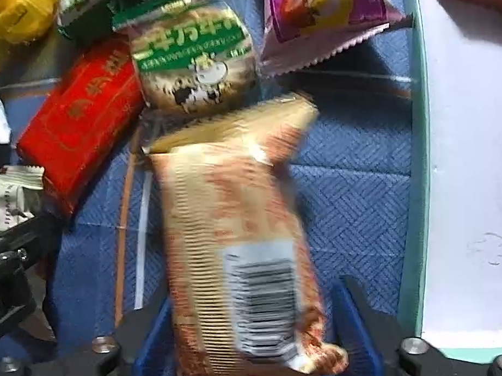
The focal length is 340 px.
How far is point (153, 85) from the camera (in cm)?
12.4
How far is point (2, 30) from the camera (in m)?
0.146
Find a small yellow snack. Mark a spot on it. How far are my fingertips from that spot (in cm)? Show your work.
Where the fingertips would meet: pixel (257, 283), depth ≈ 12.9 cm
Small yellow snack: pixel (241, 274), depth ≈ 9.0 cm
Forward = object depth - fingertip depth = 9.0 - 12.9 = -3.9 cm
Right of the fingertips ≈ -0.5 cm
Down from the fingertips ≈ -1.4 cm
Straight-line distance = √(forward² + right² + down²) = √((-3.9)² + (-0.5)² + (-1.4)²) = 4.2 cm
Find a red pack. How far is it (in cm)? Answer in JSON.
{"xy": [96, 102], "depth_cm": 14.5}
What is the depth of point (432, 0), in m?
0.139
